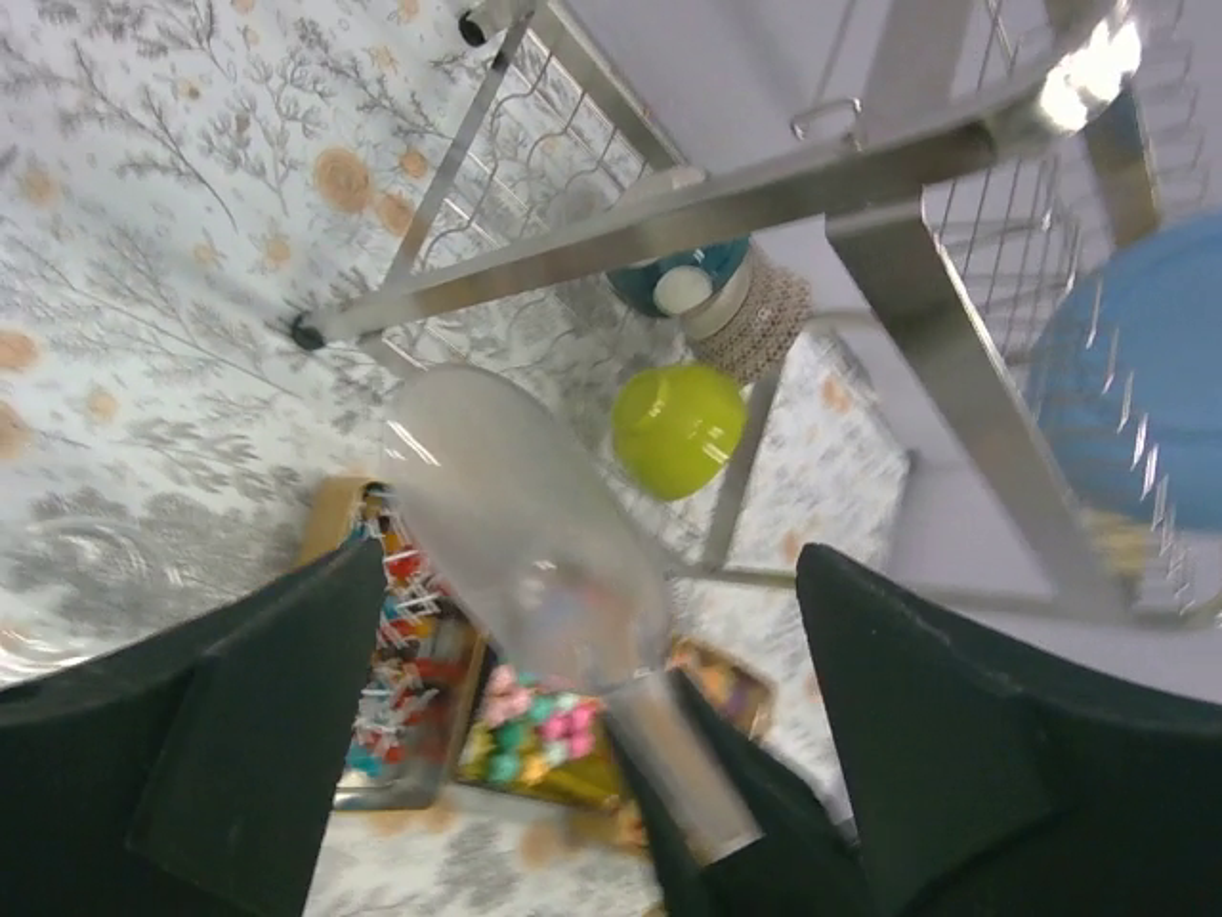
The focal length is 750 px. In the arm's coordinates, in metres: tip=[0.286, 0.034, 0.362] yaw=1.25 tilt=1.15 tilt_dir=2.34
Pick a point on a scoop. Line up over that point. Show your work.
Scoop: at (526, 518)
Going straight down, the gripper lands at: (125, 525)
Offset right in the image ~ 0.024 m
Offset up in the image ~ 0.007 m
Image right, in the arm's axes = (cos(yaw), sin(yaw)) = (cos(1.25), sin(1.25)) = (0.315, 0.949)
Image up, in the arm's axes = (-sin(yaw), cos(yaw)) = (-0.949, 0.315)
Move = offset right * image right + offset up * image up = 0.024 * (0.315, 0.949) + 0.007 * (-0.949, 0.315) = (0.001, 0.025) m
Target = tip + move = (0.286, 0.034) + (0.001, 0.025) = (0.287, 0.059) m
Length of the move = sqrt(0.001**2 + 0.025**2) = 0.025 m
Lined up already (within 0.02 m)? 0.025 >= 0.02, so no
